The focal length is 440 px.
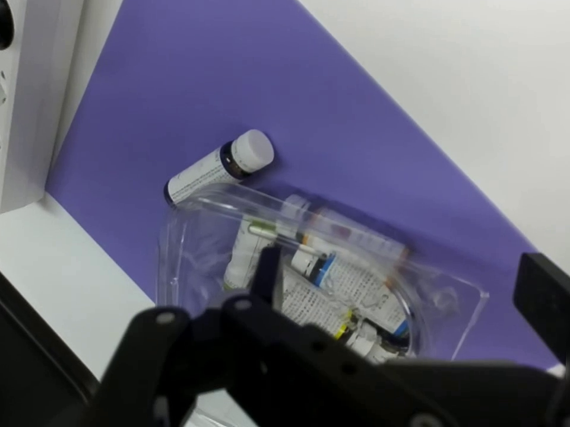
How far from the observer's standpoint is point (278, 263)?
0.469ft

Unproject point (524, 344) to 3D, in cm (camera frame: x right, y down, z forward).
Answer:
(13.5, 7.4, 23.5)

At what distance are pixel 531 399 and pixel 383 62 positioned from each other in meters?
0.174

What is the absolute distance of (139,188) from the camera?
32.9 centimetres

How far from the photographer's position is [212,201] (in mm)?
275

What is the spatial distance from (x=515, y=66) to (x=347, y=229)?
11.3 centimetres

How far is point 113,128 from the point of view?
31.7 centimetres

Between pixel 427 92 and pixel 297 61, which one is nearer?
pixel 427 92

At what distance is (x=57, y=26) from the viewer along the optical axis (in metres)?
0.283

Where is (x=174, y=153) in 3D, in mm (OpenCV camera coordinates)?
(-74, -40, 300)

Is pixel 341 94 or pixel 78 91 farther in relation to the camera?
pixel 78 91

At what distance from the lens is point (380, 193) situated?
0.791 ft

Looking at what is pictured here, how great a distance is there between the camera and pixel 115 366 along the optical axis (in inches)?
3.71

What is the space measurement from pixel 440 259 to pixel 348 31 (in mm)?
131

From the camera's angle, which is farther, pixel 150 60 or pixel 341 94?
pixel 150 60

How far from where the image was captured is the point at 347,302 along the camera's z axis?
24.8 cm

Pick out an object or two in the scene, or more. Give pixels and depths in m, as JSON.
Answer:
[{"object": "loose bottle", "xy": [220, 165], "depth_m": 0.254}]

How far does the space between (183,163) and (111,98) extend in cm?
6.7
